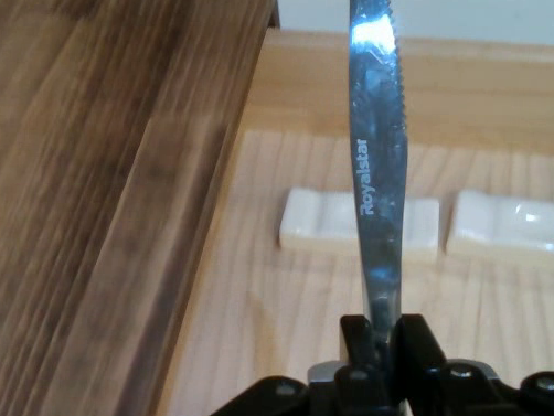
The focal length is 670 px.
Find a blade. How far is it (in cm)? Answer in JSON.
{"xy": [374, 173], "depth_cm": 17.1}
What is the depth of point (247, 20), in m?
0.433
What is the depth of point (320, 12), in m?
0.605
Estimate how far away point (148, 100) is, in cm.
40.5
